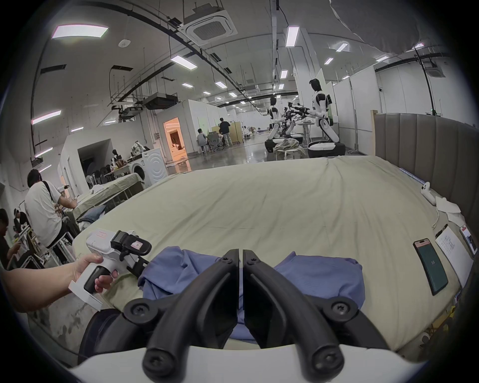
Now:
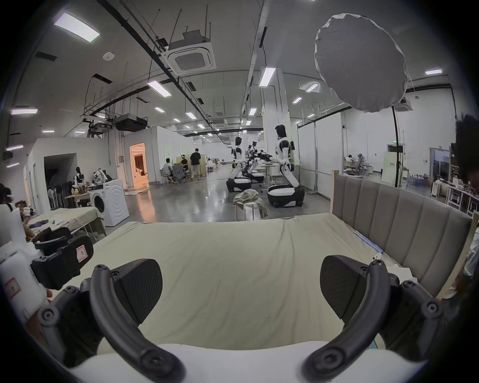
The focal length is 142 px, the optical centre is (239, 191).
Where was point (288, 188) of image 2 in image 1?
[328, 143]
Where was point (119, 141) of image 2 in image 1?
[152, 120]
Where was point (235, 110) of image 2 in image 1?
[266, 75]
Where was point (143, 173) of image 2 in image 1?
[180, 148]
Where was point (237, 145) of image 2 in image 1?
[272, 105]
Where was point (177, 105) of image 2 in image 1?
[205, 76]
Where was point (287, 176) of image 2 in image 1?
[326, 131]
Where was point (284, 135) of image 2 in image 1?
[320, 89]
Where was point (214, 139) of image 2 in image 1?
[248, 107]
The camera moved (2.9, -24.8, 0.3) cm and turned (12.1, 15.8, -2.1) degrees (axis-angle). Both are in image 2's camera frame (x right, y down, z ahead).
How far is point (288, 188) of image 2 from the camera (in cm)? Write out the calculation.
In image 1: (328, 143)
Lens distortion: too large to triangulate
Estimated depth ~ 261.5 cm
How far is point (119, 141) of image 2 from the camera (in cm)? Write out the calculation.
In image 1: (152, 120)
Lens distortion: too large to triangulate
Estimated depth ~ 559.8 cm
